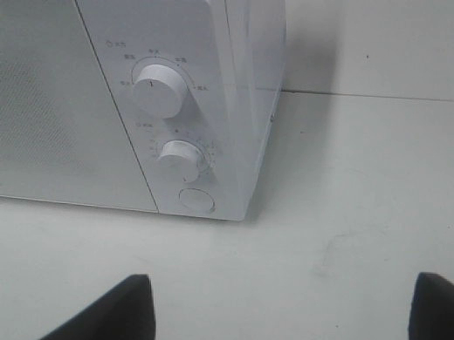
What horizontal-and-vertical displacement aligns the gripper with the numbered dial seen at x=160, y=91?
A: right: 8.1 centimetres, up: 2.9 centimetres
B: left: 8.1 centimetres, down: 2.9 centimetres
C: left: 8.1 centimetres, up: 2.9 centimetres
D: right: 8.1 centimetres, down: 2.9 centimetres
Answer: C
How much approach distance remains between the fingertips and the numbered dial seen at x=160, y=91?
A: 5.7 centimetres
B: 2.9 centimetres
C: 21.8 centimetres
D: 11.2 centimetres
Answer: C
